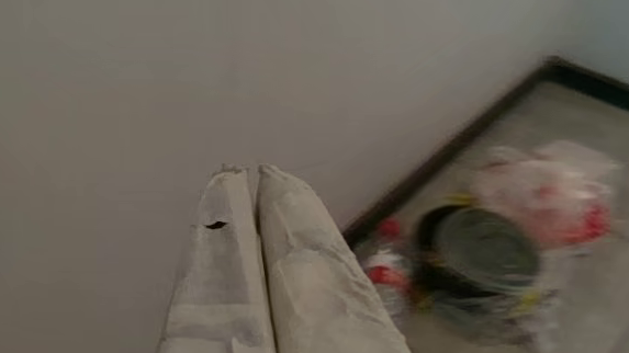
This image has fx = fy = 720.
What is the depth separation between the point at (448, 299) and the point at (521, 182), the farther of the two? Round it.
Approximately 19 cm.
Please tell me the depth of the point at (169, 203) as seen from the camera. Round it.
I'd say 66 cm.
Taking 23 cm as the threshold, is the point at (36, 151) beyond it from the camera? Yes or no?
yes
